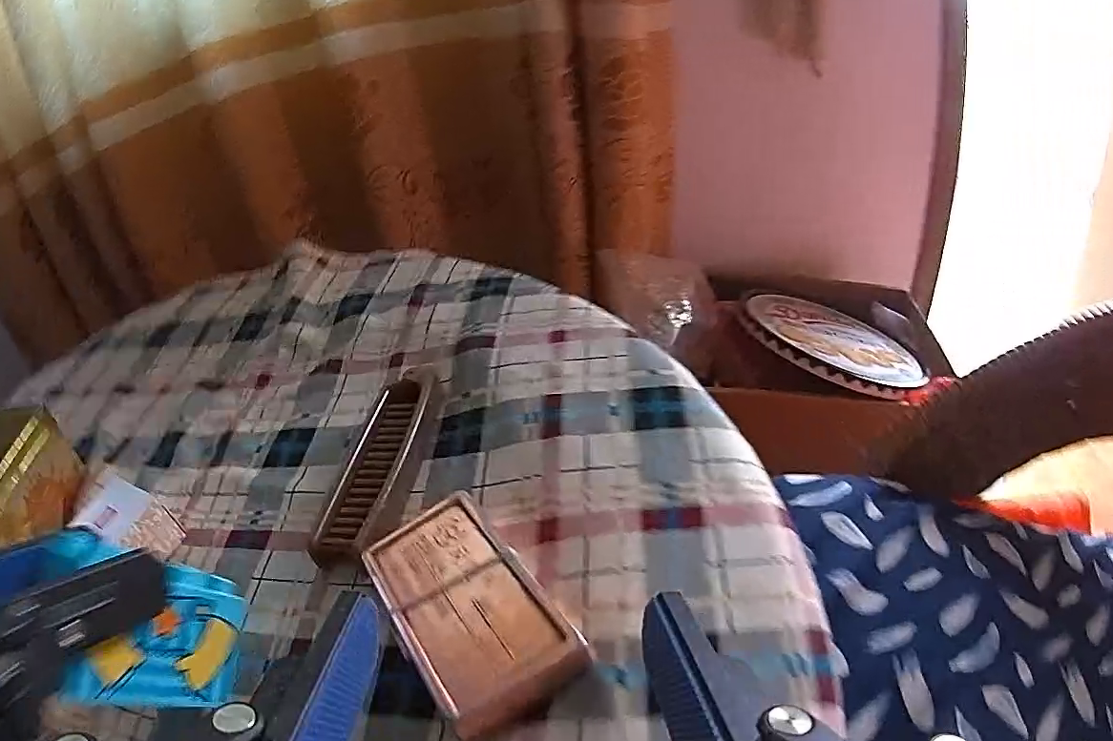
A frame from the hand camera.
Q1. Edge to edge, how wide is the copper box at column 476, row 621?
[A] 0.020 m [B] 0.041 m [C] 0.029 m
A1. [B] 0.041 m

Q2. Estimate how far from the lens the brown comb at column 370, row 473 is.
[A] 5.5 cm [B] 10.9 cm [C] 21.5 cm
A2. [C] 21.5 cm

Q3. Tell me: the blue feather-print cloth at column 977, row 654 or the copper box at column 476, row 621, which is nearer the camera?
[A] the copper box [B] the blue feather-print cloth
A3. [A] the copper box

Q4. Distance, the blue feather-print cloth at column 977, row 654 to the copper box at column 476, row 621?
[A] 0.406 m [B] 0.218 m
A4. [B] 0.218 m

